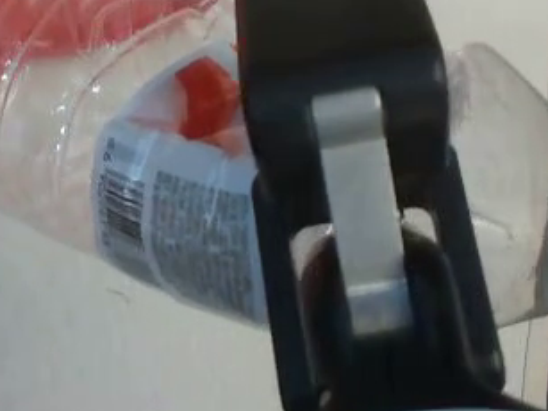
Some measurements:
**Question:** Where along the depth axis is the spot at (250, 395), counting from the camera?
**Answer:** ~63.3 cm

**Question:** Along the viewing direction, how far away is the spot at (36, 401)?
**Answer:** ~58.0 cm

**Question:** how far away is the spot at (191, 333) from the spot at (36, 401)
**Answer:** ~9.3 cm

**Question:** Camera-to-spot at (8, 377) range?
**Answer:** ~56.9 cm

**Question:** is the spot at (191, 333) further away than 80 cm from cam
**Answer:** No

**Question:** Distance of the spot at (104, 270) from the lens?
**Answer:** ~57.1 cm

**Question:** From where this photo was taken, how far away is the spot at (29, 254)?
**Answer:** ~55.3 cm

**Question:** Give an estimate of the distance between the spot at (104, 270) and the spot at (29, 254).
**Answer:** ~4.1 cm

